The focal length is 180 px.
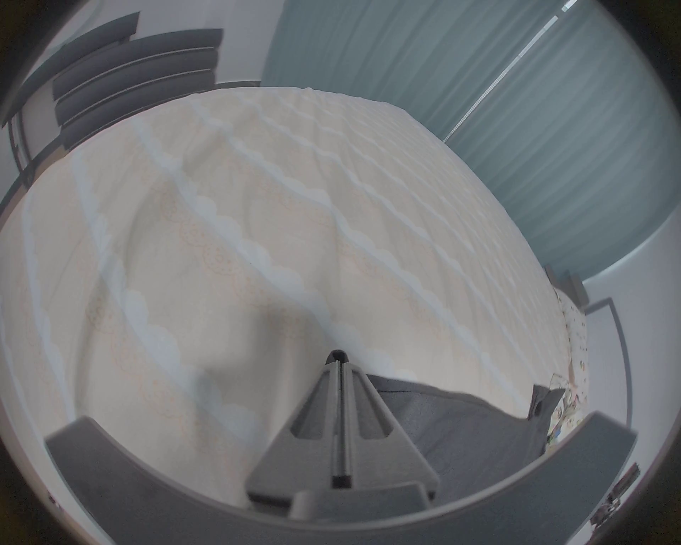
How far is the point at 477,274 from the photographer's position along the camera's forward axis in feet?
0.771

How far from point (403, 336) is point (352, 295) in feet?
0.168

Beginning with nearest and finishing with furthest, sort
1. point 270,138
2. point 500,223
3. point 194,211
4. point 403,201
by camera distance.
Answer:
point 194,211 < point 270,138 < point 403,201 < point 500,223

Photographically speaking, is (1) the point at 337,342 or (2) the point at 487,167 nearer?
(1) the point at 337,342

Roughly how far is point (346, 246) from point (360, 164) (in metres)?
0.149

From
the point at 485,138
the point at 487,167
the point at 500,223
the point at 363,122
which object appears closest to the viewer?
the point at 363,122

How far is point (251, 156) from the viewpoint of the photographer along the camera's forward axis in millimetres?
155

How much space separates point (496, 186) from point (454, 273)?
1.344 metres

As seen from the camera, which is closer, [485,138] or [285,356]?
[285,356]

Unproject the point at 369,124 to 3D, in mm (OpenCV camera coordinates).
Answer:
(68, -335, 347)

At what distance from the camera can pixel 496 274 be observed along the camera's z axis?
0.276m

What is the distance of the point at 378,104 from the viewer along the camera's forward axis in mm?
561

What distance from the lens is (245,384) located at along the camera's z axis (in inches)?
3.17

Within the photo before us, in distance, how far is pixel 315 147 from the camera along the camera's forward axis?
0.205 metres

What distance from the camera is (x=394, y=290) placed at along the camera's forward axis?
0.149 metres

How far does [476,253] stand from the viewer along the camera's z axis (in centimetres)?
26.7

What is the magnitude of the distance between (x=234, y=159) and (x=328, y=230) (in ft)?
0.385

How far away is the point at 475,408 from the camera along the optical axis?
115 mm

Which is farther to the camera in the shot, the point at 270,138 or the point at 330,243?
the point at 270,138

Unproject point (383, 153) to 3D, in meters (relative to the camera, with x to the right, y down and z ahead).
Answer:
(0.078, -0.208, 0.284)

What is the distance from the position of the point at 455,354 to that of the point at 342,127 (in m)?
0.366

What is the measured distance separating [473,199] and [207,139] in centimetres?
60.2

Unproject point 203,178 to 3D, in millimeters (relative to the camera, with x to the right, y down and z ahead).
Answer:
(-114, -79, 122)
